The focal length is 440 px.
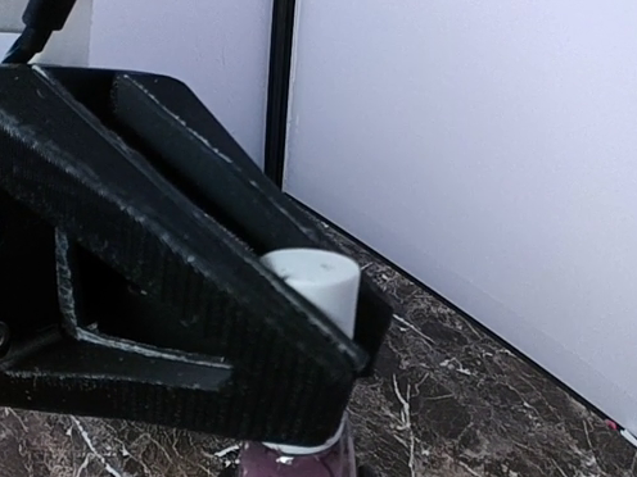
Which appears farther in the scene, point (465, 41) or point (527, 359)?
point (527, 359)

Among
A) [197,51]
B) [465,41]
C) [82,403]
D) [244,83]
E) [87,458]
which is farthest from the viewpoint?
[244,83]

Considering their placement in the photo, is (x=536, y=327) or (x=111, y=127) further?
(x=536, y=327)

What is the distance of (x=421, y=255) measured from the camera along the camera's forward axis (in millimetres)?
702

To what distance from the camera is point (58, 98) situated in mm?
60

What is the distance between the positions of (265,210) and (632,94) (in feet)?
1.681

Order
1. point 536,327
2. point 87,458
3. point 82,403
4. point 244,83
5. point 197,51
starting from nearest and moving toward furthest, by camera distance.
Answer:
point 82,403, point 87,458, point 536,327, point 197,51, point 244,83

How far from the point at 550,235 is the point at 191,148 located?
0.555 meters

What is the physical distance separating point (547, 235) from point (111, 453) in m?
0.582

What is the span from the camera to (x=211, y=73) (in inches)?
28.69

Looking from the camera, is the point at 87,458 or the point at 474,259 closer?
the point at 87,458

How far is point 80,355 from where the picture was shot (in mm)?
71

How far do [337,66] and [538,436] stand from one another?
64.0 centimetres

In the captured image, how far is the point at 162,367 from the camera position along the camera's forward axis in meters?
0.068

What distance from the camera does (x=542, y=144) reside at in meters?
0.501

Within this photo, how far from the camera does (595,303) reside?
1.624 feet

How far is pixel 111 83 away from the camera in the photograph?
0.275ft

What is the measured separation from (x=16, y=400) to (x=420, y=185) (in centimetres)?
64.5

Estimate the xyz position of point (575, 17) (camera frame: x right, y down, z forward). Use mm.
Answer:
(303, -261, 413)

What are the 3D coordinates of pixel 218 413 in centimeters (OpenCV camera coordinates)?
(-1.5, 2.7, 6.4)

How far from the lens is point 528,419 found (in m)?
0.477

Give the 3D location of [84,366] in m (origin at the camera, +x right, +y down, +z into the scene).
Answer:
(-0.042, 0.023, 0.069)

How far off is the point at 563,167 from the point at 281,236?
52.7cm
